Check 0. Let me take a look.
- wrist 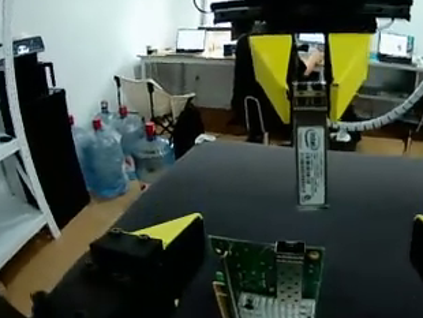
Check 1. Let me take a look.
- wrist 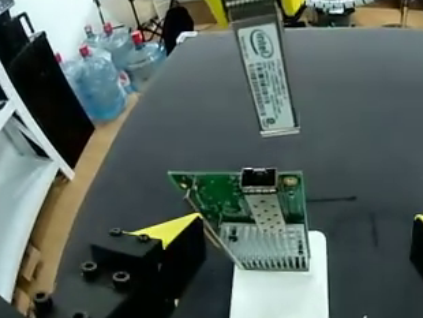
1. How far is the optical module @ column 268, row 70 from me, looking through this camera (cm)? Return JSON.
{"result_cm": 9.2}
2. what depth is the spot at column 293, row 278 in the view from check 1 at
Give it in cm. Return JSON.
{"result_cm": 22.5}
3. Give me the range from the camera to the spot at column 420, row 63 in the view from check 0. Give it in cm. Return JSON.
{"result_cm": 186.8}
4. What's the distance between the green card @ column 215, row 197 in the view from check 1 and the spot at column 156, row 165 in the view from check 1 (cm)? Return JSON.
{"result_cm": 22.7}
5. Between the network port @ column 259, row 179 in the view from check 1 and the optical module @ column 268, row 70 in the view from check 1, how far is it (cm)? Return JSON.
{"result_cm": 5.0}
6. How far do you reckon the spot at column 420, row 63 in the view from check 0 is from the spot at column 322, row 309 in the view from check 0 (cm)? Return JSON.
{"result_cm": 250.6}
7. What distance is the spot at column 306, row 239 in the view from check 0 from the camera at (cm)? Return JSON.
{"result_cm": 35.0}
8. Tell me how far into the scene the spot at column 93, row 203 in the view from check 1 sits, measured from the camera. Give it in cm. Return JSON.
{"result_cm": 35.3}
